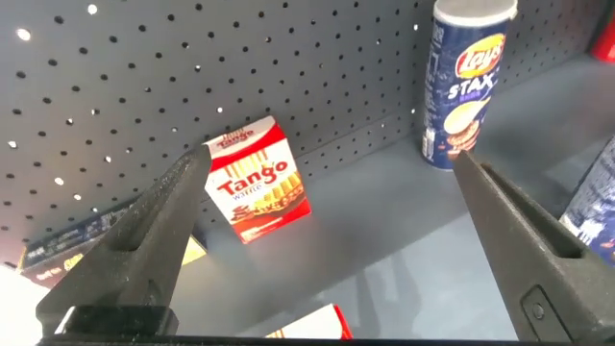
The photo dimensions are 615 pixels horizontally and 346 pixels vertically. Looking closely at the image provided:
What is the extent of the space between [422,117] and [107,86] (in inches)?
16.14

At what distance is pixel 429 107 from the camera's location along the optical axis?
0.38m

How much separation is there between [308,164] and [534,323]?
1.243 feet

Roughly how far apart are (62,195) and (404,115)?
43.6cm

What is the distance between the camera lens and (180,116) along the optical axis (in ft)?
1.07

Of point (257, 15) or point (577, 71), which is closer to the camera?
point (257, 15)

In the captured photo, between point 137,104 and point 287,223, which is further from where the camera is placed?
point 287,223

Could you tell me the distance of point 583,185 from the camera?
28.5 cm

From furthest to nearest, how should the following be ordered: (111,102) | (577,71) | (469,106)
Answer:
1. (577,71)
2. (469,106)
3. (111,102)

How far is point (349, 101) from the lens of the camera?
0.41 metres

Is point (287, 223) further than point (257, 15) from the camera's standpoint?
Yes

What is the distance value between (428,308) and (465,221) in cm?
12.0

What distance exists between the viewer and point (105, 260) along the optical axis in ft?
0.23

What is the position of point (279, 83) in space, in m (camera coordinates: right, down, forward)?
(-0.031, -0.104, 0.351)

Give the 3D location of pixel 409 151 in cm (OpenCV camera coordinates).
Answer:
(15.4, -3.7, 47.3)

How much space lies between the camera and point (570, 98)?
19.18 inches

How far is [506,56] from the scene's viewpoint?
0.48 m

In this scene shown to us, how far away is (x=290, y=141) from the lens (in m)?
0.41

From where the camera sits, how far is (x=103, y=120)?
0.30 m

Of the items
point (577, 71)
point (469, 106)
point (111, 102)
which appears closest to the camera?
point (111, 102)

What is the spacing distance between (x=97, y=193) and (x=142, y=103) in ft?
0.40

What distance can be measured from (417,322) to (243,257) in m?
0.22

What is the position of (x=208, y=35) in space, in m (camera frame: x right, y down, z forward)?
(-0.093, -0.131, 0.292)
